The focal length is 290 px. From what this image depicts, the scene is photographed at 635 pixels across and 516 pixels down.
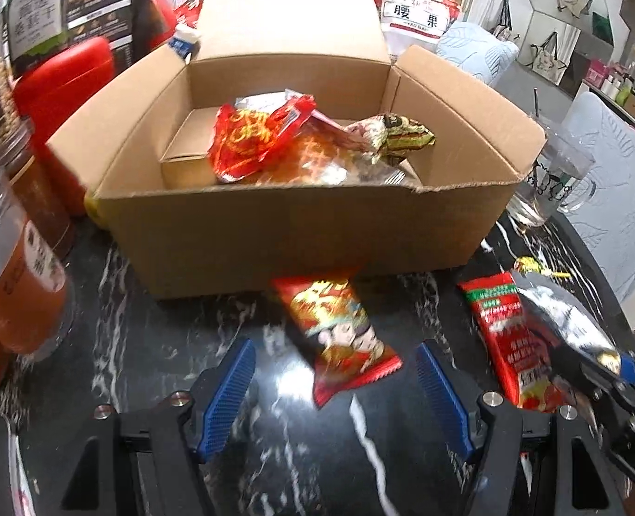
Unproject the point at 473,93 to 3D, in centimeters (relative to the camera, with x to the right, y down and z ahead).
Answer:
(12.2, -13.3, 17.5)

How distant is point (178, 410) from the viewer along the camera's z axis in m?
0.068

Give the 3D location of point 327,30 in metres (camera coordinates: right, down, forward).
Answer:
(0.007, -0.268, 0.257)

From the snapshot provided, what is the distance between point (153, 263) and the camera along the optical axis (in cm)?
13.4

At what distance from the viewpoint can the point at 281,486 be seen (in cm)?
10.7

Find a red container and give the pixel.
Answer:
[63,91]

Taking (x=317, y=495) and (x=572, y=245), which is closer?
(x=317, y=495)

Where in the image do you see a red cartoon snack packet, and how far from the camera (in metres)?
(339, 328), 0.135 metres

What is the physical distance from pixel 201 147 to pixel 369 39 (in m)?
0.244

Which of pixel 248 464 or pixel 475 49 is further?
pixel 475 49

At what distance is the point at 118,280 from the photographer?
0.168 m

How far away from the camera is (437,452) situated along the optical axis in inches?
4.74

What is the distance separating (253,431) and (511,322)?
0.180 meters

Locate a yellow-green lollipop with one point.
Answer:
[534,265]

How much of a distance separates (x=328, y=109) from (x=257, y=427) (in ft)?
1.082

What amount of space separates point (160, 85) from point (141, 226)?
148 mm

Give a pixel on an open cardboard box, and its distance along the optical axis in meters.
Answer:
[287, 226], 0.127 meters

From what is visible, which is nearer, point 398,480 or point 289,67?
point 398,480

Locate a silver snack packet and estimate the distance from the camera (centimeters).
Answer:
[561,318], 10.9 centimeters

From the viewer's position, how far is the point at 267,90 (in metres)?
0.279

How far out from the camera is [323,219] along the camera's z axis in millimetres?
127

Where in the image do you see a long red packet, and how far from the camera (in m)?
(505, 337), 0.156 m

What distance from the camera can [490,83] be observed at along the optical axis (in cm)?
45.4
